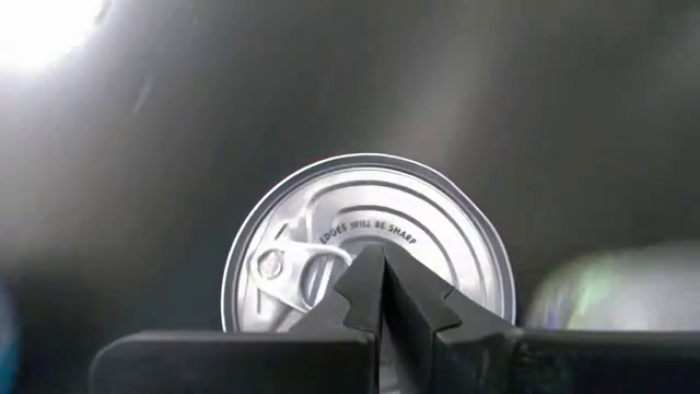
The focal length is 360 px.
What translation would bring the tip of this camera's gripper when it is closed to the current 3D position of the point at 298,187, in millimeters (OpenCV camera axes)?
(-31, -24, 24)

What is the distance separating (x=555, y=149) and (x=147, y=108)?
16.0 cm

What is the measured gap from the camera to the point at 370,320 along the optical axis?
62 millimetres

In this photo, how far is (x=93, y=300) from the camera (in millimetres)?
130

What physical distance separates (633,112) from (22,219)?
24.0 centimetres

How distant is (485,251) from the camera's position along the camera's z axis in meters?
0.126

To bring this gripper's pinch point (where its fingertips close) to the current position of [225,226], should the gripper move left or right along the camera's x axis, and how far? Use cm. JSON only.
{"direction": "left", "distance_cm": 5.8}

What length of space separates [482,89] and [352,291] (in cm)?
10.5

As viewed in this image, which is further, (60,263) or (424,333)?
(60,263)

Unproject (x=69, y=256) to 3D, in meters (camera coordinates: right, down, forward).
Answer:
(-0.107, 0.021, 0.132)

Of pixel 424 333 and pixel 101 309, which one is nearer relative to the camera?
pixel 424 333

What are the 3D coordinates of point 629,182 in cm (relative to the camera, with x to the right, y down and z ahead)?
(10.6, -0.7, 13.4)

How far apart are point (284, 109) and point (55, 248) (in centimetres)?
10.2

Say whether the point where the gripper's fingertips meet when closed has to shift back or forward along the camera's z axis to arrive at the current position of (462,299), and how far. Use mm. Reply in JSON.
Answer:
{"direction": "back", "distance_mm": 40}

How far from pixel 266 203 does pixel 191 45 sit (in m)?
0.073

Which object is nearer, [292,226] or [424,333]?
[424,333]

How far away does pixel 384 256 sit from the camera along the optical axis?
9.4 centimetres

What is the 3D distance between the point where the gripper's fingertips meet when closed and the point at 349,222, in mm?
25

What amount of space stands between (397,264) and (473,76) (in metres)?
0.091

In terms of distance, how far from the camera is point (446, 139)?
137mm

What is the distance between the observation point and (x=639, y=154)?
5.32 inches

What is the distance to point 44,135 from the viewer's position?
139 mm

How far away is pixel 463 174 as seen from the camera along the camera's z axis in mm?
135

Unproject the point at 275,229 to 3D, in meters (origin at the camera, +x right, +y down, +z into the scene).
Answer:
(-0.028, 0.010, 0.129)

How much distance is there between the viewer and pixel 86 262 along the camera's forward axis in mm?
132
